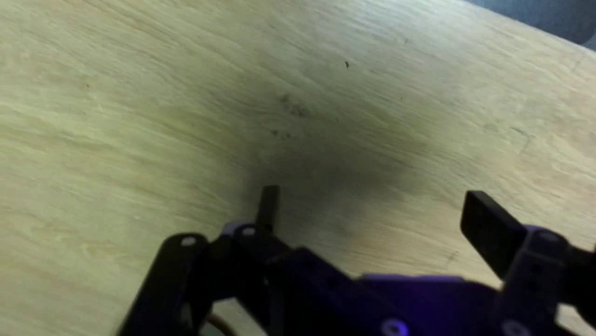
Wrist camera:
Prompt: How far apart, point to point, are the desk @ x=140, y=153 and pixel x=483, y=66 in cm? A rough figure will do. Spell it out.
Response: Twenty-nine centimetres

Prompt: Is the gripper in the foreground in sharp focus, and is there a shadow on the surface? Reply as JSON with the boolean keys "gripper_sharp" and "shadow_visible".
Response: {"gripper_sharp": false, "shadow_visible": true}

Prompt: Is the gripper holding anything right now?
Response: No, nothing visible.

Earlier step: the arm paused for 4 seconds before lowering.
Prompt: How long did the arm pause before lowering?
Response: 4 seconds

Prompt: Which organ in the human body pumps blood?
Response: The heart

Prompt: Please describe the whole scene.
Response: The view looks down on a pale wood-grain surface with a few small dark marks on it. Dark parts of a gripper, with some purple tints, reach in from the bottom and lower right. A dark grey area shows in the top right corner.

